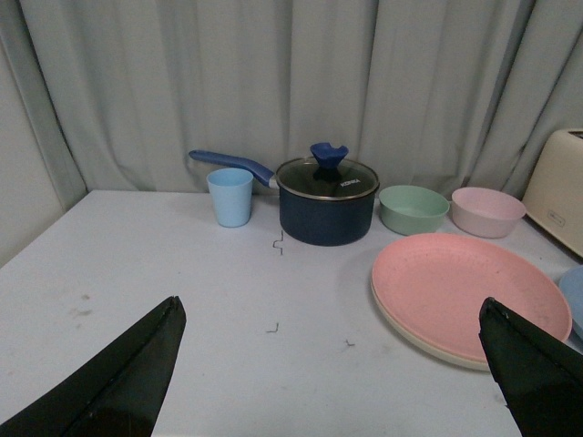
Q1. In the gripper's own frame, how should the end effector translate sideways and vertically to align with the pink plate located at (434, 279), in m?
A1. Go 0.188 m right and 0.247 m down.

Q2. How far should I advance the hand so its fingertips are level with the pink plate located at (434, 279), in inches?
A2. Roughly 12.4 in ahead of the tips.

